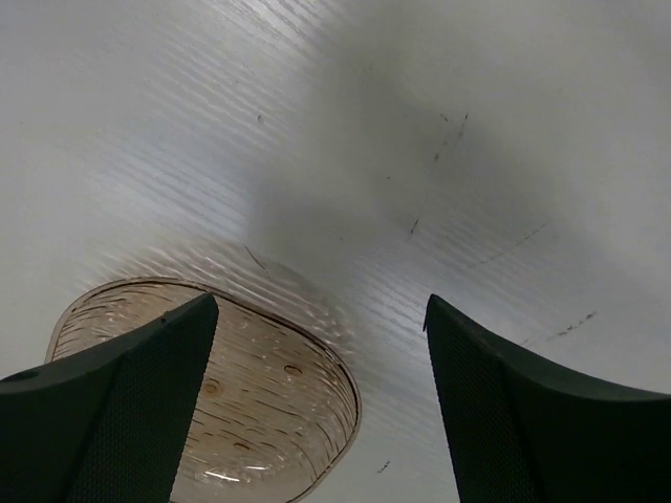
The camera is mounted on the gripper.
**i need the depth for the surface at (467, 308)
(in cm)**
18.5 centimeters

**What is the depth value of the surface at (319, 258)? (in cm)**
17.7 centimeters

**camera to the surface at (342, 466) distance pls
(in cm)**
23.6 centimeters

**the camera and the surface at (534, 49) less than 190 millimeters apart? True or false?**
true

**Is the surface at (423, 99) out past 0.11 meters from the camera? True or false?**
true

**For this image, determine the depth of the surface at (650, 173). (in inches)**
6.1 inches

